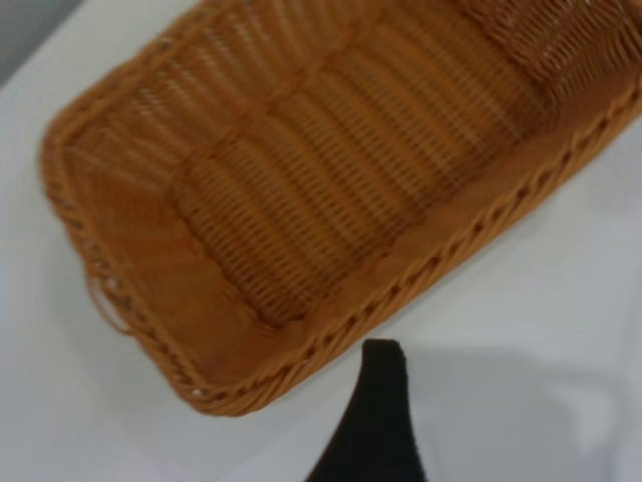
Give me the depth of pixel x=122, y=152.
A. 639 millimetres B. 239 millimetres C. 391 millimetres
C. 391 millimetres
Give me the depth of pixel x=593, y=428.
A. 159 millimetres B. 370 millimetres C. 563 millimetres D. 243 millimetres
B. 370 millimetres
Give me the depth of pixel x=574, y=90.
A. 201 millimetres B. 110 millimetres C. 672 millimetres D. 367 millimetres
D. 367 millimetres
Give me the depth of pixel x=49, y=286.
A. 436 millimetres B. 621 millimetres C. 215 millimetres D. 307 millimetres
A. 436 millimetres
